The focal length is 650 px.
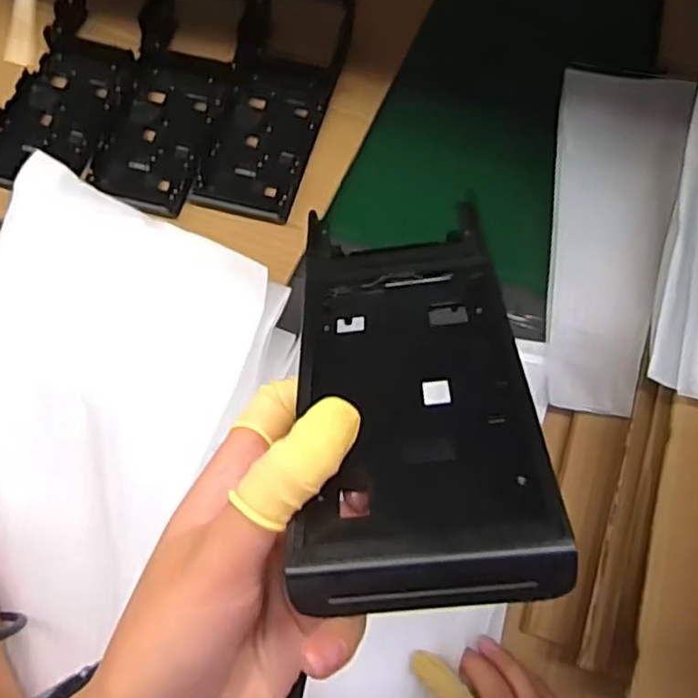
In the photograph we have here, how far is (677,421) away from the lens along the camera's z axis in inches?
13.84

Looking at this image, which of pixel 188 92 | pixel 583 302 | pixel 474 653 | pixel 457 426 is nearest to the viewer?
pixel 457 426

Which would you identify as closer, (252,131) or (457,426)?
(457,426)

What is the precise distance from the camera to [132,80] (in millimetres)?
543

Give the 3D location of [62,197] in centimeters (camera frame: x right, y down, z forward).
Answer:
(-17.8, -9.4, 40.7)

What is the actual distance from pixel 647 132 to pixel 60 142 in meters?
0.45

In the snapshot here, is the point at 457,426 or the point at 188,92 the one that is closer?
the point at 457,426

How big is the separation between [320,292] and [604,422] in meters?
0.25

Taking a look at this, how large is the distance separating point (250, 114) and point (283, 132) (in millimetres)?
32

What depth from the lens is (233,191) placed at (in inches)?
19.81

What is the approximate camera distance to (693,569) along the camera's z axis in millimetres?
326

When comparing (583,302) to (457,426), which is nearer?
(457,426)

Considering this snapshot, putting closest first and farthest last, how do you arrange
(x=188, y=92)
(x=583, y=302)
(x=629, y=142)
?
(x=583, y=302), (x=629, y=142), (x=188, y=92)

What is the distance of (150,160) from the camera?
20.14 inches

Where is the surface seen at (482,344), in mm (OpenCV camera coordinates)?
(47, -2, 230)

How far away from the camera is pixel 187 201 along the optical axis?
0.50 m

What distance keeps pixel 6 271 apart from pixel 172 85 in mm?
225

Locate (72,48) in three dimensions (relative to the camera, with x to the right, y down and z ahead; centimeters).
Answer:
(-23.2, -25.2, 55.1)

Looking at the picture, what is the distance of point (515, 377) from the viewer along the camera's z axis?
213mm

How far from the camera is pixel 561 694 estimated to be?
1.269 feet

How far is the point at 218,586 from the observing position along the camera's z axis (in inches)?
7.11

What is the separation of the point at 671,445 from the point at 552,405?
88mm

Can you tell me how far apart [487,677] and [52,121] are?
0.51 meters
